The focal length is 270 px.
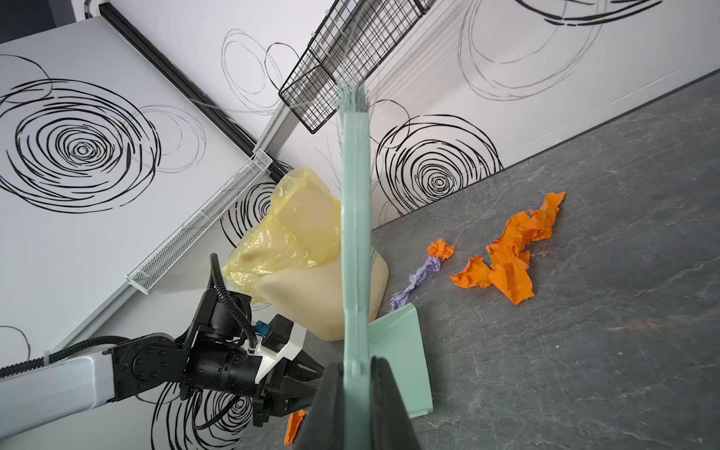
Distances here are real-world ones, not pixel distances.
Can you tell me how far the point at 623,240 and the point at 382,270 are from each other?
378 mm

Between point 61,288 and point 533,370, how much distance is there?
2.737 ft

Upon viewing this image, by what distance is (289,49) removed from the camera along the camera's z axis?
612 millimetres

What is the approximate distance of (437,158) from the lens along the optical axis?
64.7cm

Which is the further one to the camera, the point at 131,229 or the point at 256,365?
the point at 131,229

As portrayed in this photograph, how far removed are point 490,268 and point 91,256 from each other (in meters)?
0.808

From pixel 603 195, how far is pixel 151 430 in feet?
2.981

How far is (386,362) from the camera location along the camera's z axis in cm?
8.9

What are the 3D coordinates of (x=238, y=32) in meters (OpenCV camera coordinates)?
(-0.293, -0.436, 0.638)

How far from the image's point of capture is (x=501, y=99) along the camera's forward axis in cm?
50.6

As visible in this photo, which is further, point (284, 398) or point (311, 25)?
point (311, 25)

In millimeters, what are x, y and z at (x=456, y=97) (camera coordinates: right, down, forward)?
(193, -240, 540)

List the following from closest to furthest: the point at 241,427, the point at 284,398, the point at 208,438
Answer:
the point at 284,398 < the point at 208,438 < the point at 241,427

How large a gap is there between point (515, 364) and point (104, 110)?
3.269 feet

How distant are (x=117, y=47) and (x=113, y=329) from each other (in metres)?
0.709

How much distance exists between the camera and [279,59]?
0.642 metres

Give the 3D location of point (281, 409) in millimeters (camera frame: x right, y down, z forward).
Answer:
(-109, 240, 376)

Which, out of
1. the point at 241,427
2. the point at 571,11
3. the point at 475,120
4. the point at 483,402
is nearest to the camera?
the point at 483,402

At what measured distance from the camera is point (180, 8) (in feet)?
2.166

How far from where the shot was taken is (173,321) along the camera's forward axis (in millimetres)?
649

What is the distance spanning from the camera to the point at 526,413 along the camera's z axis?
255 millimetres

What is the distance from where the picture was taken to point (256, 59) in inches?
26.31

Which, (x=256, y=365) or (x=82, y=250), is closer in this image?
(x=256, y=365)
